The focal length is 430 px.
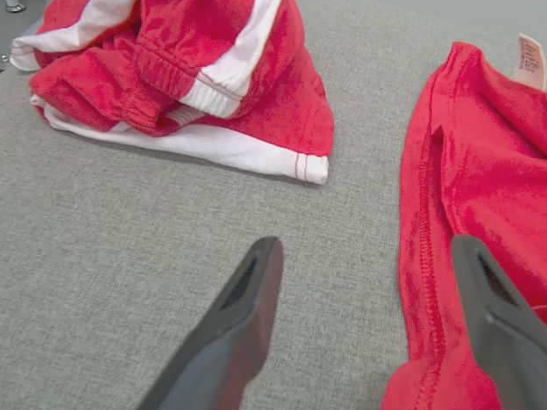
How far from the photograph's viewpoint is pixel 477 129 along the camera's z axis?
251 millimetres

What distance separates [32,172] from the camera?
24.8 cm

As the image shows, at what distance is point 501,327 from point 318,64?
0.863 ft

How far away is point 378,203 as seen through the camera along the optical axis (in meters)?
0.22

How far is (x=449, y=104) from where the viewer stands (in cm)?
26.5

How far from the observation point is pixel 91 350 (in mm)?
188

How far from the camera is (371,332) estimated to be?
18.1cm

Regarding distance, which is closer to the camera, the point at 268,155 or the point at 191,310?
the point at 191,310

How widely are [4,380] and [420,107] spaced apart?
244mm

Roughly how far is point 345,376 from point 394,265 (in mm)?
55

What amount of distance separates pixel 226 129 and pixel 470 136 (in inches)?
5.44

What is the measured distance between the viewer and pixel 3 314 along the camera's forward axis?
0.659ft

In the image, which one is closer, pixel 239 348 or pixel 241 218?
pixel 239 348

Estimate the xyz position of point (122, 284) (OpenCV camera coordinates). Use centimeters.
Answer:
(-6.3, 3.4, 20.4)

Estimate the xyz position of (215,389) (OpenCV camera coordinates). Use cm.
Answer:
(-0.9, 2.9, 7.2)

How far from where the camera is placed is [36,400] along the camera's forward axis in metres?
0.18

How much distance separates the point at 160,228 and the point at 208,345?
14.7cm

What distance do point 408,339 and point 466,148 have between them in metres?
0.11

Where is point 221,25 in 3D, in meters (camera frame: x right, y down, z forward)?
(-0.023, -0.081, 0.203)

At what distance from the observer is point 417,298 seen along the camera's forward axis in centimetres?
18.1

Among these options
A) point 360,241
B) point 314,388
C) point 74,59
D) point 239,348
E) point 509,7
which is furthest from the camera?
point 509,7

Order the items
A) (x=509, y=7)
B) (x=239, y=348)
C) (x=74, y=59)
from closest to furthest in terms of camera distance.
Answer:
(x=239, y=348) < (x=74, y=59) < (x=509, y=7)

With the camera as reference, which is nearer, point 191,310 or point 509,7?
point 191,310
